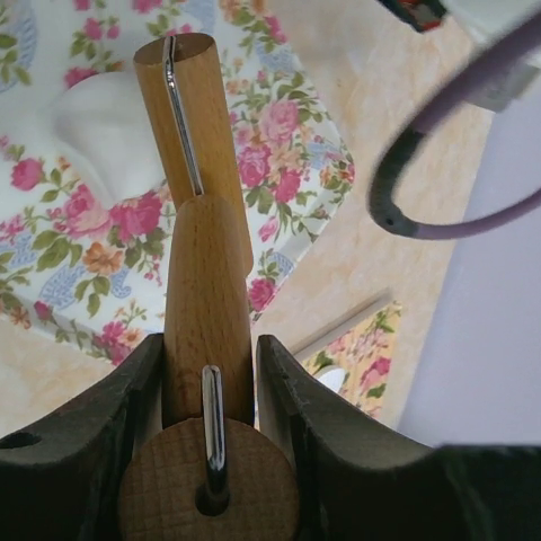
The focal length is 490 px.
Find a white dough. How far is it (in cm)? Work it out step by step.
Location: (97, 115)
Edge pixels: (81, 81), (128, 198)
Size in pixels = sqrt((128 - 81)^2 + (198 - 81)^2) = 126 px
Actual size ≈ 6.4 cm
Distance = focal length * actual size / size in pixels = 490 * 6.4 / 126 = 24.9 cm
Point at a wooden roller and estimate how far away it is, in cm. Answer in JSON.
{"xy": [196, 53], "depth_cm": 16.2}
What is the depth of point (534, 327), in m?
0.55
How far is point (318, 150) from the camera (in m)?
0.36
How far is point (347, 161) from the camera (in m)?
0.36
